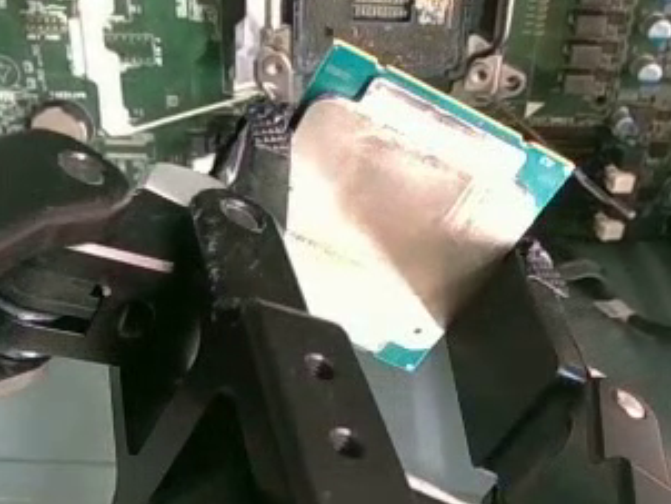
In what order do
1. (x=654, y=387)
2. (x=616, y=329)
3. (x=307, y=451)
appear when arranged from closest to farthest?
1. (x=307, y=451)
2. (x=654, y=387)
3. (x=616, y=329)

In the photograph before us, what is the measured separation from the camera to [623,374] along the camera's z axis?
28.6 cm

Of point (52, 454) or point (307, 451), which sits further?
point (52, 454)

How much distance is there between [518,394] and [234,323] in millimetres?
55

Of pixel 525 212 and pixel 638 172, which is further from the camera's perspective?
pixel 638 172

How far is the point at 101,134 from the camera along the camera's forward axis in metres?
0.322

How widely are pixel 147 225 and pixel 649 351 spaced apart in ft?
0.744

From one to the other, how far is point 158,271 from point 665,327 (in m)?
0.236

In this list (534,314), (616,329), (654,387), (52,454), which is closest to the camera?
(534,314)

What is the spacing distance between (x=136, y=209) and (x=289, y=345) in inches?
1.42

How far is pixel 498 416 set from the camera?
0.430 feet

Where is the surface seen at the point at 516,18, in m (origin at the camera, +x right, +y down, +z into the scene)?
(0.060, -0.078, 0.296)

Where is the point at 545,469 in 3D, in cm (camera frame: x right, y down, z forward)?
(2.7, 2.8, 11.4)

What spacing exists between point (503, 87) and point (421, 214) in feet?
0.590

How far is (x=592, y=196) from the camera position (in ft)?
1.066

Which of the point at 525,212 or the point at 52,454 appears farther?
the point at 52,454

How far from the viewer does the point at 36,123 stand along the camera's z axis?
1.027ft

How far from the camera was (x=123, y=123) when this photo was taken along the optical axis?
10.58 inches

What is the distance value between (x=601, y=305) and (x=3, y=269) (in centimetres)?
25.9

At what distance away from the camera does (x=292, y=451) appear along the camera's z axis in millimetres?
75

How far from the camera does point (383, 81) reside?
0.438 feet

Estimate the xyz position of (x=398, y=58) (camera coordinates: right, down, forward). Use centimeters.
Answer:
(2.1, -6.5, 30.1)

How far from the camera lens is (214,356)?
9.3 cm
